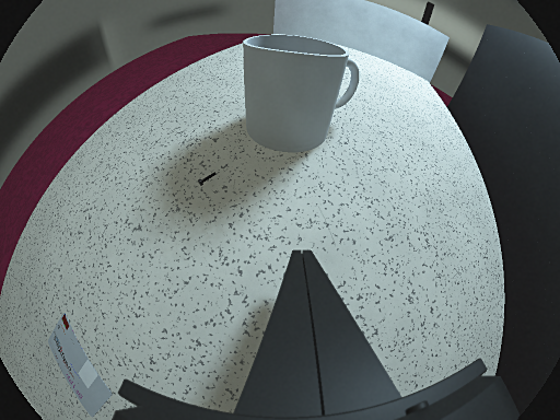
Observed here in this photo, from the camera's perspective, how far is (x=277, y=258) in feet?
0.431

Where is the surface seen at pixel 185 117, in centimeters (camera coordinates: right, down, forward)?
(-12.1, -11.8, 21.2)

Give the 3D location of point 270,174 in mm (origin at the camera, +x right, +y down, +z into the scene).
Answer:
(-8, -31, 169)

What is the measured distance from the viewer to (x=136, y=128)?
202 mm

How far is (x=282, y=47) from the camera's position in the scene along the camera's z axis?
0.523ft

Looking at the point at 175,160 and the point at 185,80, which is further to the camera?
the point at 185,80

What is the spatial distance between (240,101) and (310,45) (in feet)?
0.394

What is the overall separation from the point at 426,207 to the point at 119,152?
354 mm

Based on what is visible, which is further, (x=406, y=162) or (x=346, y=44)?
(x=346, y=44)

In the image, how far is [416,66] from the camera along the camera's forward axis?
1.552 ft

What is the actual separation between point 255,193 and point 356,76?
166 mm

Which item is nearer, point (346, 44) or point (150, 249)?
point (150, 249)

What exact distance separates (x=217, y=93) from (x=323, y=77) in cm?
19.3

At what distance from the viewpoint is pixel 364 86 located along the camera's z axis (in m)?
0.306

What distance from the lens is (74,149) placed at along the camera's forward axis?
1040mm

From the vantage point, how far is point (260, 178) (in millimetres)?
166

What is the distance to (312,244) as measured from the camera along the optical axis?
13.8 centimetres
